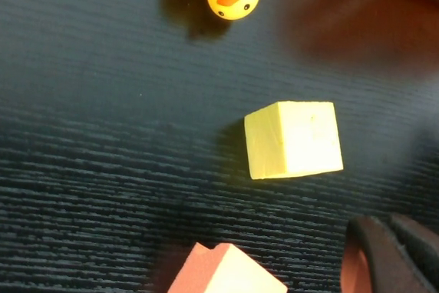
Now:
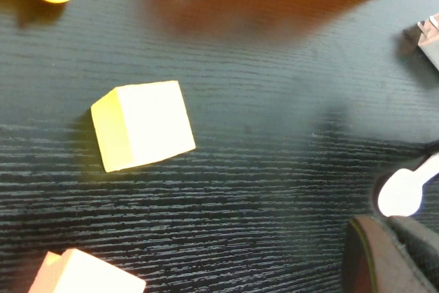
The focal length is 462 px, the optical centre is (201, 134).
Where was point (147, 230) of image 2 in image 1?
[281, 240]
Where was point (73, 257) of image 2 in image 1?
[229, 251]
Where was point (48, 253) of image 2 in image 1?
[197, 244]
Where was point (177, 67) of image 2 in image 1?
[324, 90]
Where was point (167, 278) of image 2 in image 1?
[295, 291]
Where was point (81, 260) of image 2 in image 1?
[237, 255]
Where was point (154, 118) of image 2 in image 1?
[309, 135]
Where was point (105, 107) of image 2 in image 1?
[261, 118]
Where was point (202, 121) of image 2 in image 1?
[342, 145]
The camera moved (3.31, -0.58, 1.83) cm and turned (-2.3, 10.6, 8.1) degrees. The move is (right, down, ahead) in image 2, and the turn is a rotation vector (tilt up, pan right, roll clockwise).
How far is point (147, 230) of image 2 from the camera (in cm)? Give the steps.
Same point in image 1: (281, 240)
Lens distortion: small
With the camera's turn undone = (281, 240) rotated by (2.3, -10.6, -8.1) degrees = (207, 213)
Disparity in x = 207 − 147 = 60 px
Pixels from centre = 207 − 201 = 6 px
Depth = (focal length × move right − pixels from centre × move ahead) / disparity = (462 × 3.31 − 6 × 1.83) / 60 = (1529.22 − 10.98) / 60 = 1518.24 / 60 = 25.3 cm
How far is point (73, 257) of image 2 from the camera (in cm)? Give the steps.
Same point in image 1: (229, 251)
Lens distortion: small
With the camera's turn undone = (229, 251) rotated by (2.3, -10.6, -8.1) degrees = (158, 233)
Disparity in x = 158 − 73 = 85 px
Pixels from centre = 158 − 201 = -43 px
Depth = (focal length × move right − pixels from centre × move ahead) / disparity = (462 × 3.31 − (-43) × 1.83) / 85 = (1529.22 − (-78.69)) / 85 = 1607.91 / 85 = 18.9 cm
